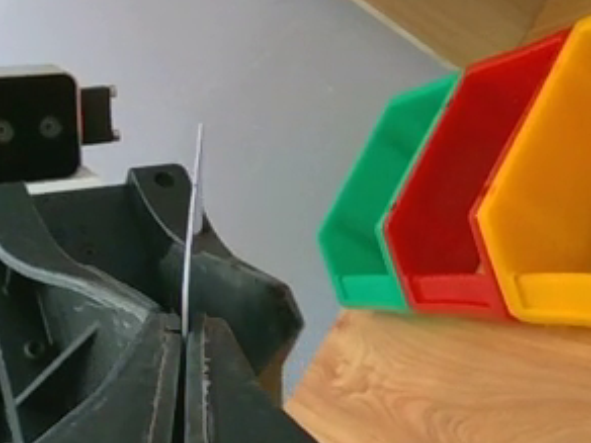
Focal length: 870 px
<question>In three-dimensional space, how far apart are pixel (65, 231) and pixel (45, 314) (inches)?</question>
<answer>Around 1.2 inches.</answer>
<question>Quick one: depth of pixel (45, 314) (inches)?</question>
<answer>Estimated at 10.4 inches.</answer>
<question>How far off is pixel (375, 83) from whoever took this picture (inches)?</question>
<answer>That's 34.9 inches.</answer>
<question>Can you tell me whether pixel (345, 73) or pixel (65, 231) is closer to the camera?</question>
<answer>Pretty sure it's pixel (65, 231).</answer>
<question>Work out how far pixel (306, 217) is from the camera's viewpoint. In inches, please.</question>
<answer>34.1 inches.</answer>
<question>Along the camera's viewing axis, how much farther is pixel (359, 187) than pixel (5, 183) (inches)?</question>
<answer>It's 17.3 inches deeper.</answer>
